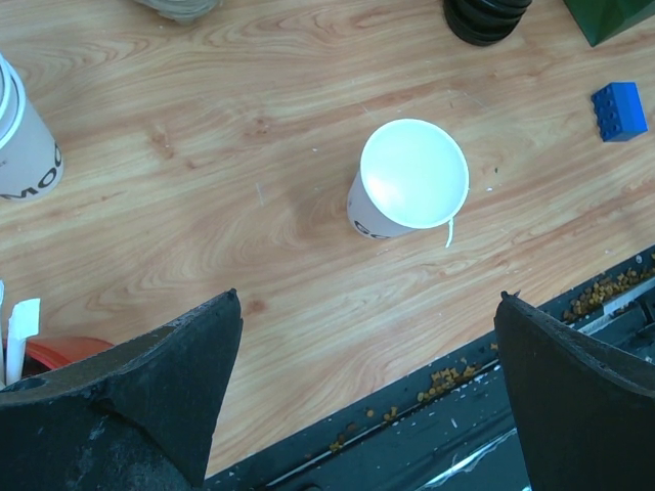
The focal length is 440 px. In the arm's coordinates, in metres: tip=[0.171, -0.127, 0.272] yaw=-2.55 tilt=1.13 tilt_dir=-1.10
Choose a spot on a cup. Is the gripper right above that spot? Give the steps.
Cup: pixel (410, 186)
Going straight down, the gripper lands at: (291, 329)
Offset right in the picture ≈ 0.074 m
Offset up in the picture ≈ 0.106 m
Picture right, in the arm's axes = (cos(yaw), sin(yaw)) = (cos(-2.55), sin(-2.55)) = (-0.830, -0.558)
Picture up, in the arm's axes = (-sin(yaw), cos(yaw)) = (0.558, -0.830)
Move = offset right × picture right + offset up × picture up = 0.074 × (-0.830, -0.558) + 0.106 × (0.558, -0.830) = (-0.002, -0.129) m
Goal = tip + move = (0.171, -0.127) + (-0.002, -0.129) = (0.169, -0.256) m
Distance to move = √((-0.002)² + (-0.129)²) = 0.129 m
Lined up (within 0.02 m)? 0.129 ≥ 0.02, so no
